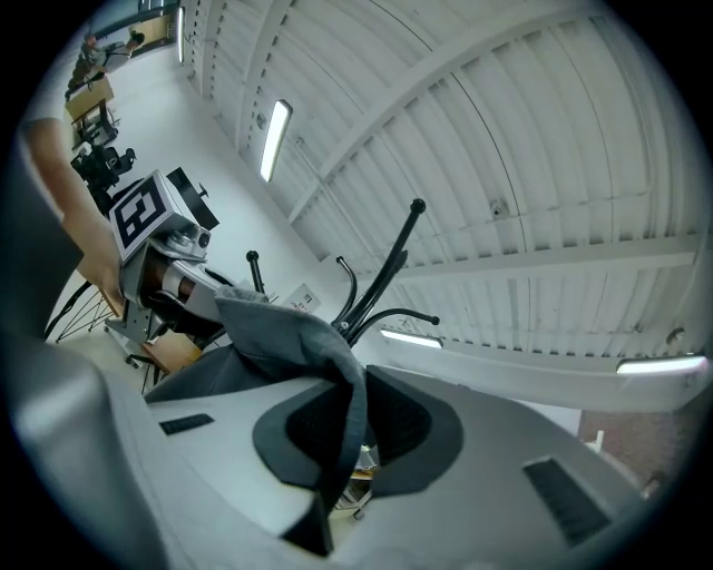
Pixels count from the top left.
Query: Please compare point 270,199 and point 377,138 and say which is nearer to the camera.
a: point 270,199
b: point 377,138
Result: b: point 377,138
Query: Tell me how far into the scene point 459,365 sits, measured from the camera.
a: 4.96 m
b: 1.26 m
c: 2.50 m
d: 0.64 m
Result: c: 2.50 m
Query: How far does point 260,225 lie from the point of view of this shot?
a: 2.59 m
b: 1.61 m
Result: a: 2.59 m
